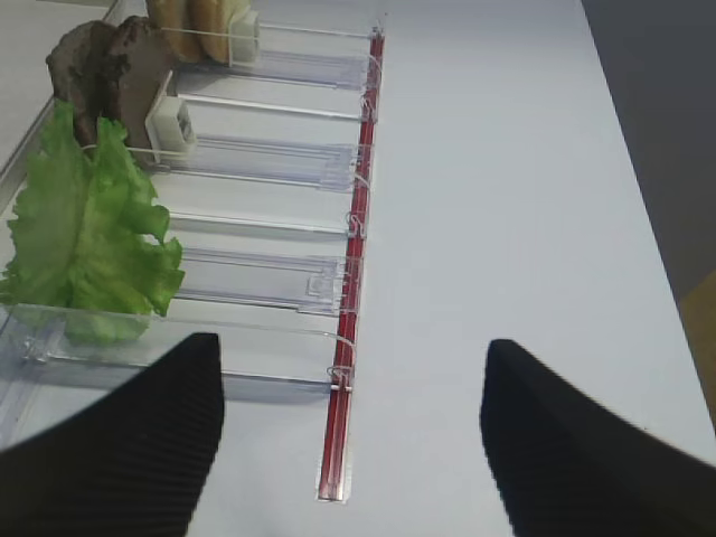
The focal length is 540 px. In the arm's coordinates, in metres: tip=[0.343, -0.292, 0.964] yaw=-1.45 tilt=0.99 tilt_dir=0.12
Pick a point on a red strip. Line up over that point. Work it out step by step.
Red strip: pixel (356, 224)
Going straight down, the gripper lands at: (359, 508)
Offset right in the image ≈ -0.002 m
Offset up in the image ≈ 0.174 m
Image right, in the arm's axes = (cos(yaw), sin(yaw)) = (cos(-1.45), sin(-1.45)) = (0.121, -0.993)
Image up, in the arm's axes = (-sin(yaw), cos(yaw)) = (0.993, 0.121)
Move = offset right * image right + offset up * image up = -0.002 * (0.121, -0.993) + 0.174 * (0.993, 0.121) = (0.173, 0.023) m
New position = tip + move = (0.343, -0.292) + (0.173, 0.023) = (0.516, -0.269) m
Distance to move = sqrt(0.173^2 + 0.023^2) = 0.175 m
Already lined up (within 0.02 m)? 0.175 >= 0.02, so no
